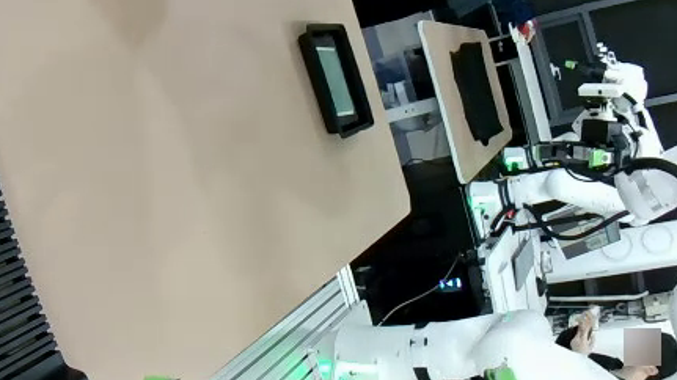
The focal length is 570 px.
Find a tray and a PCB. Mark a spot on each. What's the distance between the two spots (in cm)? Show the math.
Tray: at (311, 65), depth ≈ 87.4 cm
PCB: at (341, 80), depth ≈ 95.3 cm
Gap across the image ≈ 4.8 cm
Depth gap = 95.3 − 87.4 = 7.9 cm
Straight-line distance = √(gap across the image² + depth gap²) = √(4.8² + 7.9²) = 9.2 cm
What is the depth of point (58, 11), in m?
0.478
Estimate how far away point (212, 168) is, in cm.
65.0
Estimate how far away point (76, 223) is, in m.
0.473
